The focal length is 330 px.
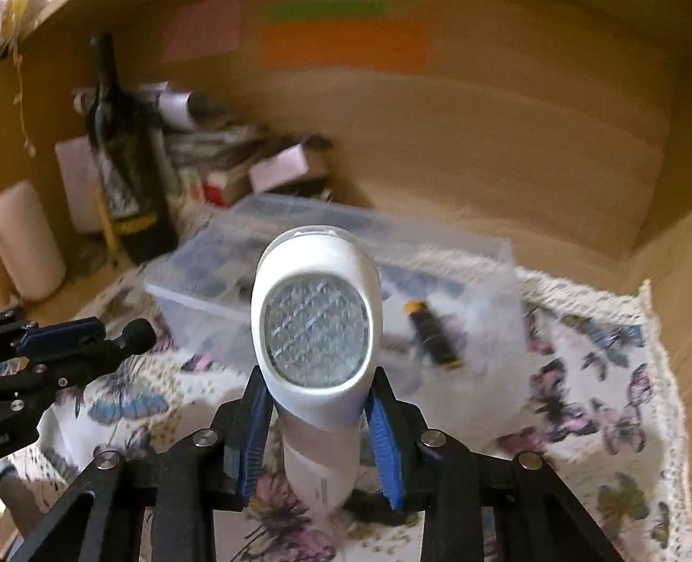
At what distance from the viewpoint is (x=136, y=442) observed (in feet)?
0.566

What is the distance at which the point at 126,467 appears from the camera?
0.057 m

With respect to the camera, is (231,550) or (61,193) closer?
(231,550)

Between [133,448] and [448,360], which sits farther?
[448,360]

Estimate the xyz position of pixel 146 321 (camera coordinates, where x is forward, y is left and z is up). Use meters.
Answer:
(0.150, 0.106, -0.021)

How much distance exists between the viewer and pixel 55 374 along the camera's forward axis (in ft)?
0.315

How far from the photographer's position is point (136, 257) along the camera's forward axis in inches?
13.20

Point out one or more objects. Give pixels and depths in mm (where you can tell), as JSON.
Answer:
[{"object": "smooth white plastic fabric shaver", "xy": [316, 327], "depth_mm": 82}, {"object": "white lace-edged cloth", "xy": [605, 370]}]

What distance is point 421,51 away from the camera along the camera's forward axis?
0.932 feet

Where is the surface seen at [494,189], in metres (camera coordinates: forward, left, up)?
(0.350, -0.177, 0.109)

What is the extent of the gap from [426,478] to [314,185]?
1.160 ft

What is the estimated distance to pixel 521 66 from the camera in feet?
0.835

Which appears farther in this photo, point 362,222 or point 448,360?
point 362,222

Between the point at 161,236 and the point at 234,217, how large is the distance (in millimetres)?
126

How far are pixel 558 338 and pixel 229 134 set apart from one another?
399 millimetres

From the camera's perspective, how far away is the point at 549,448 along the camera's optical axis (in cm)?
18.1

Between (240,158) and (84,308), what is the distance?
248mm

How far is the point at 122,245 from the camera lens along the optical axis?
0.365m
